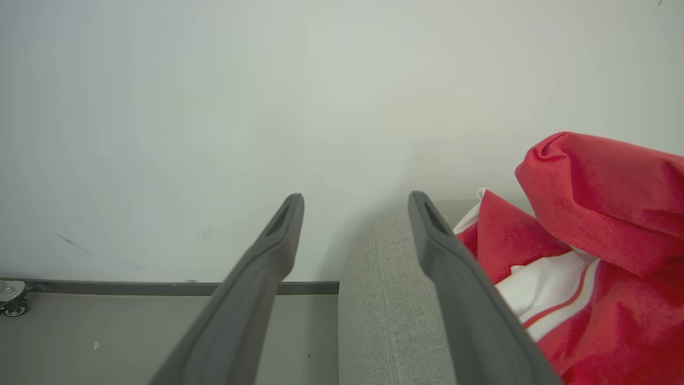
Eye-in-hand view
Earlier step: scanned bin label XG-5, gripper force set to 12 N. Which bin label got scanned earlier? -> XG-5
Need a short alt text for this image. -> Gripper near red and white fabric
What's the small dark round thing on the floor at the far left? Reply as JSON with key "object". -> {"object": "caster wheel"}
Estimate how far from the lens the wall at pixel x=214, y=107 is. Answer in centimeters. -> I'd estimate 32.9 centimetres.
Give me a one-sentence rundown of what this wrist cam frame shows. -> An open two-finger gripper points toward a grey upholstered piece of furniture with red and white fabric bunched on it, against a plain pale wall.
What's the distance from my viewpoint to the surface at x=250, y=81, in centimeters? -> It's 30.9 centimetres away.
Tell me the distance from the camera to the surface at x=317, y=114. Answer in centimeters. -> It's 33.8 centimetres away.
